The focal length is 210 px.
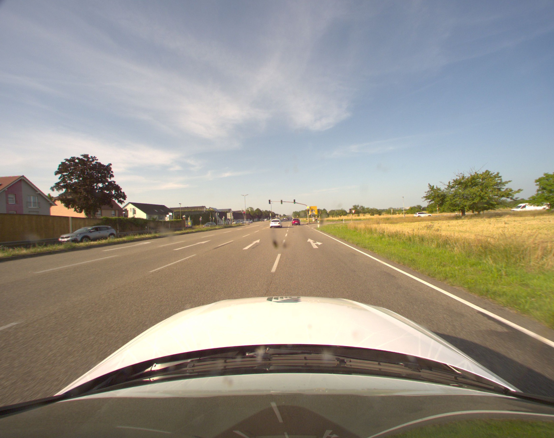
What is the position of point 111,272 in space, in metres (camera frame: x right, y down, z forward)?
(-5.18, 1.64, 6.34)

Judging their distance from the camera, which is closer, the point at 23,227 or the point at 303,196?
the point at 23,227

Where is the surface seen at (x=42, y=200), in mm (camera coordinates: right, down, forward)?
(-43364, -3020, 37675)

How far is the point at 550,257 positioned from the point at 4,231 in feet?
105

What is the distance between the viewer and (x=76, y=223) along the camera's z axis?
22978 mm

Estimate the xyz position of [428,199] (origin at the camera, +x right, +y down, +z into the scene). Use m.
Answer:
(25.21, -3.03, 35.41)

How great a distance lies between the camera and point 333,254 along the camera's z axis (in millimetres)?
8369

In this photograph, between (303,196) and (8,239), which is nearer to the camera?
(8,239)

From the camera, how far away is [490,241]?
6878 mm

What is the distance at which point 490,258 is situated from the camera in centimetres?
624

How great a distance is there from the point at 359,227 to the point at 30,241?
28249mm

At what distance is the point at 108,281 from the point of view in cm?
534

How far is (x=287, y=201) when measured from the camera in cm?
5592

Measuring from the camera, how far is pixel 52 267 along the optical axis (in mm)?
7339

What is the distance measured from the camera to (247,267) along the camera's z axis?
6.56 m

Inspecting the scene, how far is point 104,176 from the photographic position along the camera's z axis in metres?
31.4

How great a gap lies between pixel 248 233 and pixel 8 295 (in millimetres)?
17261

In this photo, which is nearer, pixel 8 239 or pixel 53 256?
pixel 53 256

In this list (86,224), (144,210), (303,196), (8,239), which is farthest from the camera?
(144,210)

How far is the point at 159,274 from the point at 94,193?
31.5m

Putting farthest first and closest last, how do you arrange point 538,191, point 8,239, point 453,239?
point 538,191 → point 8,239 → point 453,239

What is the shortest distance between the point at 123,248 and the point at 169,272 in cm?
812

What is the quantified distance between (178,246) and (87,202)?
26756 mm
